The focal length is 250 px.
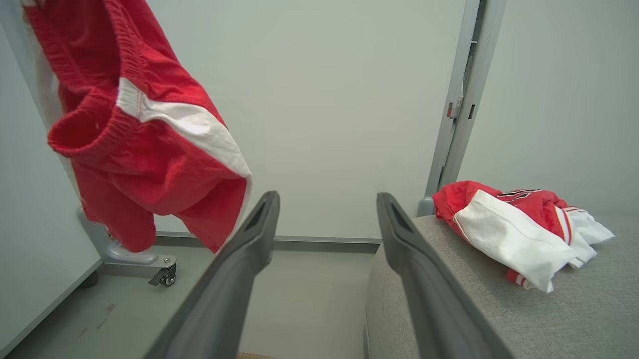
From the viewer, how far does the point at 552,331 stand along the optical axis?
226 millimetres

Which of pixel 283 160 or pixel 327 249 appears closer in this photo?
pixel 283 160

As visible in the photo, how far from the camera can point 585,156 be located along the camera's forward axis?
628 mm

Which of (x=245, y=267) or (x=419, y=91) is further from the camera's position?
(x=419, y=91)

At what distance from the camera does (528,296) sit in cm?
26.4

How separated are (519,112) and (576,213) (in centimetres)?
36.5

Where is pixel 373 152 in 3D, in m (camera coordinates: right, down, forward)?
(0.149, -0.070, 0.661)

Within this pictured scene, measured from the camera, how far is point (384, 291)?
0.38m

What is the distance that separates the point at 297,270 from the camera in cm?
76.0

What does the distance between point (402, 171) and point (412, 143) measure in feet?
0.26

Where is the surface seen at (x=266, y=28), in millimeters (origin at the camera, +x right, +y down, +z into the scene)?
(-117, -339, 544)

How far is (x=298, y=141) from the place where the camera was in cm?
65.6

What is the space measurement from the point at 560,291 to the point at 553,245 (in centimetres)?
8.2

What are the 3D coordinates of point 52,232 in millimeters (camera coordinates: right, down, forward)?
(-629, 127, 546)

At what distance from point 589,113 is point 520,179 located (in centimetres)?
22.4

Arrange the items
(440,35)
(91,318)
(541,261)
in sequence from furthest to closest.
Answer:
(91,318)
(440,35)
(541,261)

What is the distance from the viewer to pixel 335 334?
22.90 inches

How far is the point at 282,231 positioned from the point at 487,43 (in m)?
0.73

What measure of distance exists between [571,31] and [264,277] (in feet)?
3.25

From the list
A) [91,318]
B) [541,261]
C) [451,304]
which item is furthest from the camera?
[91,318]

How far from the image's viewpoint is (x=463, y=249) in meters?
0.34

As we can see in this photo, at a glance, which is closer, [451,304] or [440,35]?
[451,304]

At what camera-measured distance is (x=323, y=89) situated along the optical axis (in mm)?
597
